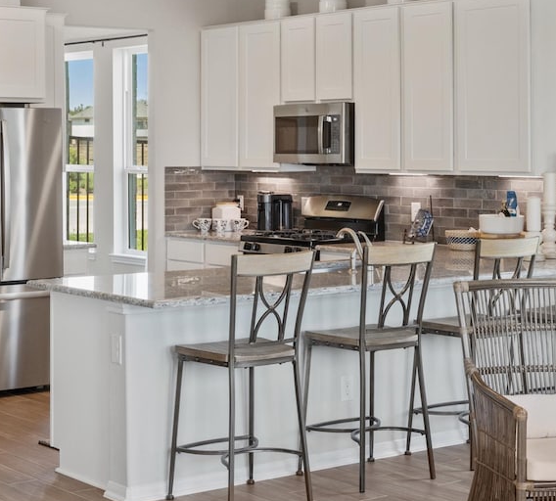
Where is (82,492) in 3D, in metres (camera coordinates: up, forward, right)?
(-0.99, 4.49, -0.80)

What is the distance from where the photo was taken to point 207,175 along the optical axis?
8.05 metres

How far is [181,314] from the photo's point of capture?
445 centimetres

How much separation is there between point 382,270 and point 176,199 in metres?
2.93

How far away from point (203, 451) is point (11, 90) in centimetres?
320

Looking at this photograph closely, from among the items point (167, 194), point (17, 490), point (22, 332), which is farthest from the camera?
point (167, 194)

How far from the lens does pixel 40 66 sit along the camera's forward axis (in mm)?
6676

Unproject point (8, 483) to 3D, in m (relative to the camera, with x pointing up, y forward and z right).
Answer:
(-0.99, 4.62, -1.14)

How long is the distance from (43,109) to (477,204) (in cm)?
265

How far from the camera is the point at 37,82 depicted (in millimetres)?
6680

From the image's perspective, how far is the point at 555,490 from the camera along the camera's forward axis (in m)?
3.03

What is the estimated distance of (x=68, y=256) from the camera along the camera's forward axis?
7.06 meters

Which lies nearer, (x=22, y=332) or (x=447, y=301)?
(x=447, y=301)

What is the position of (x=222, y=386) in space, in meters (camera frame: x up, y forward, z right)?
(-0.57, 4.59, -0.23)

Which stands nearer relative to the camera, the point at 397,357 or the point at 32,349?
the point at 397,357

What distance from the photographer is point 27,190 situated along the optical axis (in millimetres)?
6453

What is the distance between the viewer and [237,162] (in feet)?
25.1

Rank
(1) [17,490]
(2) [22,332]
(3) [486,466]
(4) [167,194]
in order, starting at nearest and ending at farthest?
(3) [486,466] → (1) [17,490] → (2) [22,332] → (4) [167,194]

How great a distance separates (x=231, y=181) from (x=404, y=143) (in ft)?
6.58

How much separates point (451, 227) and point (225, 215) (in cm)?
186

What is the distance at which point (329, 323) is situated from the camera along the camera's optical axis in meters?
4.93

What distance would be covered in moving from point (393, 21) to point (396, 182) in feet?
3.53

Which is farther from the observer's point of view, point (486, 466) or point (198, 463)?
point (198, 463)
